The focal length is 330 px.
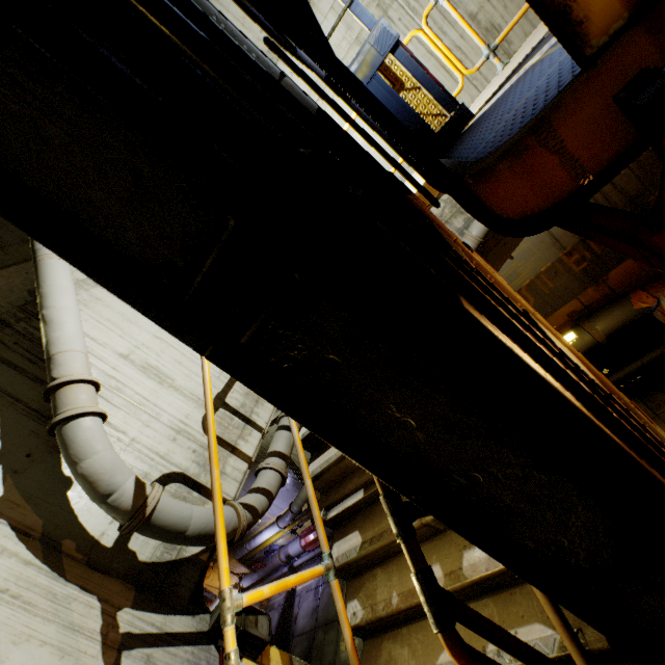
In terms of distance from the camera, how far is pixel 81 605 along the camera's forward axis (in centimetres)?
388

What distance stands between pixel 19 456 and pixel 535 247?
12045mm

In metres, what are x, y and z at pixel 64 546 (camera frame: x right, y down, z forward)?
(-3.51, 2.80, 4.36)

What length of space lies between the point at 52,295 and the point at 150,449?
9.71 feet

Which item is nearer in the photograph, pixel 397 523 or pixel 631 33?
pixel 631 33

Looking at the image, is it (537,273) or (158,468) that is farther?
(537,273)

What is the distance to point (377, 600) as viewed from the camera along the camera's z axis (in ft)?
9.28

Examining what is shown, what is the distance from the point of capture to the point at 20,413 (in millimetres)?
5004

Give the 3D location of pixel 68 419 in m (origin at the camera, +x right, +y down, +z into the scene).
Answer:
(-3.38, 1.11, 4.25)

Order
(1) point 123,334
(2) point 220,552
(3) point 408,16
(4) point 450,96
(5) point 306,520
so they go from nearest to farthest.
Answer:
(2) point 220,552, (4) point 450,96, (1) point 123,334, (3) point 408,16, (5) point 306,520

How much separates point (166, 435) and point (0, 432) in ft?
7.40

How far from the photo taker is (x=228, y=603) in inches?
92.3

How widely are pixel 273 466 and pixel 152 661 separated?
3059 millimetres

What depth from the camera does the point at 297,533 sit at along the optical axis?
17.8m

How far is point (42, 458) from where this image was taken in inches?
189

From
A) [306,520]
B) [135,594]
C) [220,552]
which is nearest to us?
[220,552]

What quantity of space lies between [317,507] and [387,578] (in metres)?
0.87

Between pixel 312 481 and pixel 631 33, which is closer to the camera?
pixel 631 33

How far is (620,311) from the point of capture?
8.91 m

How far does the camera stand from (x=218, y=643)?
4500 millimetres

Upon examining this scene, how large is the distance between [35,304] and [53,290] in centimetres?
153

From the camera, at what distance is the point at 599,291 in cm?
983

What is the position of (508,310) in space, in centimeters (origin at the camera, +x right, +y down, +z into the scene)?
(79, -10, 149)
